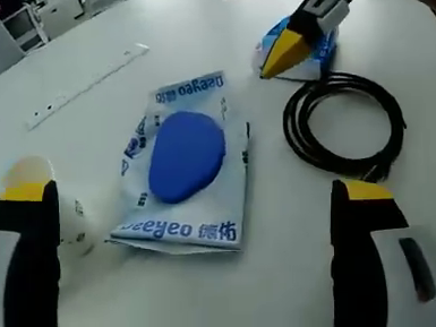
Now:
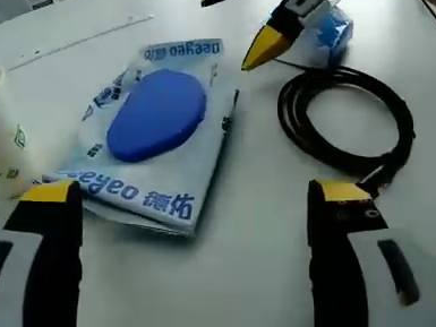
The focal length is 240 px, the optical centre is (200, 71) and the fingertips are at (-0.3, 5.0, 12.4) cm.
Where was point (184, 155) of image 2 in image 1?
[218, 188]
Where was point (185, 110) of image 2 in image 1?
[209, 147]
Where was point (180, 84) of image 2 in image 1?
[197, 123]
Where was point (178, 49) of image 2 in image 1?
[186, 88]
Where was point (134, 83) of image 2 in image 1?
[155, 128]
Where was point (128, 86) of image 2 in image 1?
[151, 132]
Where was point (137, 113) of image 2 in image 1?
[169, 157]
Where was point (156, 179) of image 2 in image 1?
[202, 214]
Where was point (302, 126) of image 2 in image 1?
[305, 137]
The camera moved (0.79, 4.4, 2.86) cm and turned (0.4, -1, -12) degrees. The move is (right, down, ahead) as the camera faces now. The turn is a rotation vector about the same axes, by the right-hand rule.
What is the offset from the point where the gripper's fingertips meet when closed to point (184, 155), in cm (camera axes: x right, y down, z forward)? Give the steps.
Match in image 1: (218, 188)
Lens distortion: too large to triangulate
Depth by eye ≈ 15.1 cm
Right of the camera ≈ -1.1 cm
Down from the camera ≈ 5.5 cm
Offset = (right, down, depth) - fingertips = (-1.1, 5.5, 15.1) - (-0.3, 5.0, 12.4) = (-0.8, 0.5, 2.7) cm
Would closing now pinch that exact spot? no
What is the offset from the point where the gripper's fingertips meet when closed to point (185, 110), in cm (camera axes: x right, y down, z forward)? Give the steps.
Match in image 1: (209, 147)
Lens distortion: too large to triangulate
Depth by eye ≈ 18.6 cm
Right of the camera = (x - centre x) × depth / focal length = (185 - 200) × 18.6 / 240 = -1.2 cm
Down from the camera = (y - centre y) × depth / focal length = (110 - 71) × 18.6 / 240 = 3.0 cm
Offset = (right, down, depth) - fingertips = (-1.2, 3.0, 18.6) - (-0.3, 5.0, 12.4) = (-0.9, -2.0, 6.2) cm
Would closing now pinch that exact spot? no
